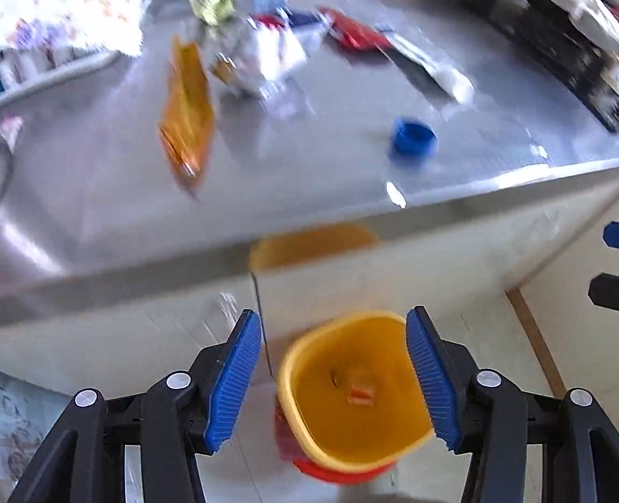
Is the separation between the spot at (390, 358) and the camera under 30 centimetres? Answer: nope
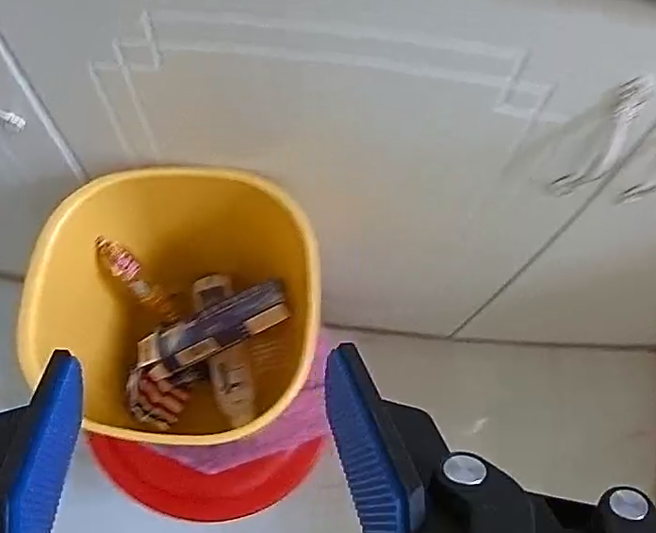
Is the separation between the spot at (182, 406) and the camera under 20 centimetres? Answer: nope
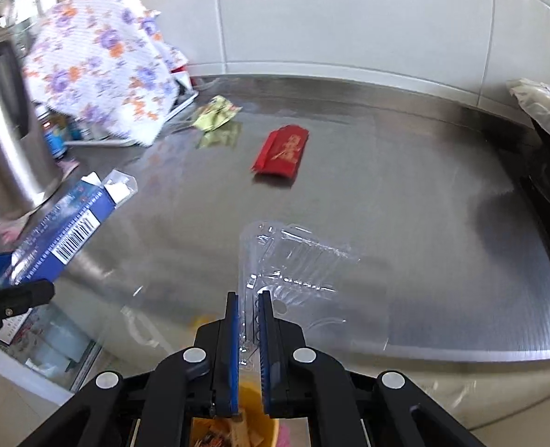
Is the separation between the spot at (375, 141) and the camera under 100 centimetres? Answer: yep
